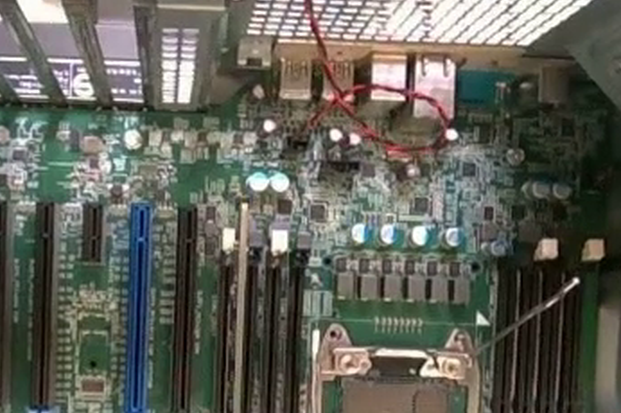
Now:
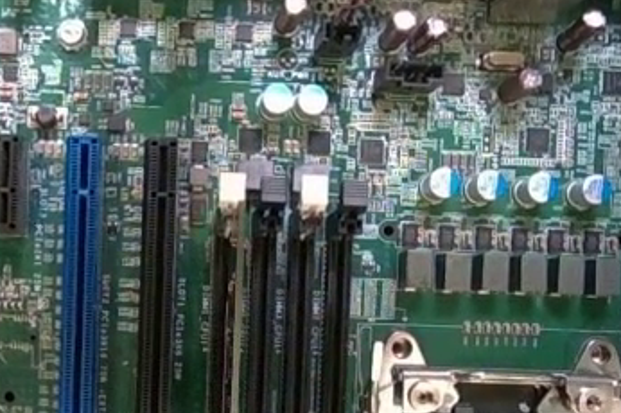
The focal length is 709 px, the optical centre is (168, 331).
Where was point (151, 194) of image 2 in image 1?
[182, 241]
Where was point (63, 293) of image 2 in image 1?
[128, 300]
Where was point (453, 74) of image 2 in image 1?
[368, 164]
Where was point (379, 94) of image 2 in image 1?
[322, 176]
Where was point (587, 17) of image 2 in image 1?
[448, 132]
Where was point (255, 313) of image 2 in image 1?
[245, 312]
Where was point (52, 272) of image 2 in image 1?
[120, 286]
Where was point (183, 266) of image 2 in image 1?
[201, 283]
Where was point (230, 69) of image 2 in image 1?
[230, 161]
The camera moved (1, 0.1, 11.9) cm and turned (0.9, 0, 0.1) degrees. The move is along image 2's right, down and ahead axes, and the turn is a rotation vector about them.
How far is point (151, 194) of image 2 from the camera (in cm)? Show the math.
Match in image 1: (182, 241)
Lens distortion: small
With the camera's turn undone = (182, 241) rotated by (-0.9, 0, -0.1) degrees = (182, 252)
Parallax in y = 252 - 194 = 58 px
Pixels from centre = 252 - 331 = -79 px
Depth = (focal length × move down - pixels from centre × move ahead) / parallax = (709 × 0.1 - (-79) × 11.9) / 58 = (70.9 - (-940.1)) / 58 = 1011 / 58 = 17.4 cm
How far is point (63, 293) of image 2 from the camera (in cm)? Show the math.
Match in image 1: (128, 300)
Lens distortion: small
With the camera's turn undone = (128, 300) rotated by (-0.9, 0, -0.1) degrees = (128, 311)
Parallax in x = 128 - 63 = 65 px
Pixels from centre = 128 - 168 = -40 px
Depth = (focal length × move right - pixels from centre × move ahead) / parallax = (709 × 1 - (-40) × 11.9) / 65 = (709 - (-476)) / 65 = 1185 / 65 = 18.2 cm
